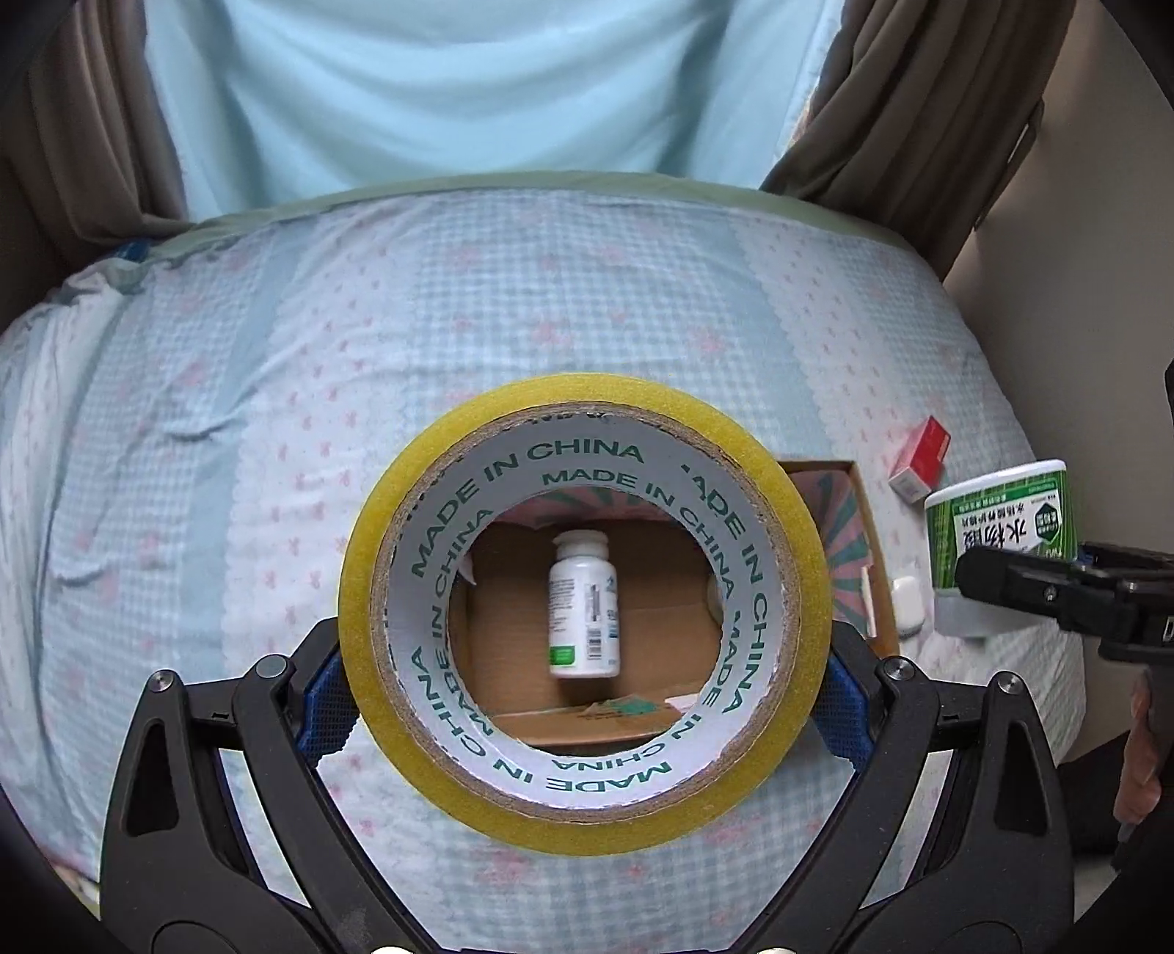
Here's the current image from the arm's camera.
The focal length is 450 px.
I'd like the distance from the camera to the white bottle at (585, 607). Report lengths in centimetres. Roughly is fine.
29 centimetres

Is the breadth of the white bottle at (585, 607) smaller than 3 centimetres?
no

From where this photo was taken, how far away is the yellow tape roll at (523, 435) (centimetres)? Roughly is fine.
9 centimetres

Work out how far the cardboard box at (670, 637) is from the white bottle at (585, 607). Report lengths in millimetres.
88 millimetres

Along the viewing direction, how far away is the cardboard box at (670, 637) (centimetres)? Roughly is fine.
33 centimetres

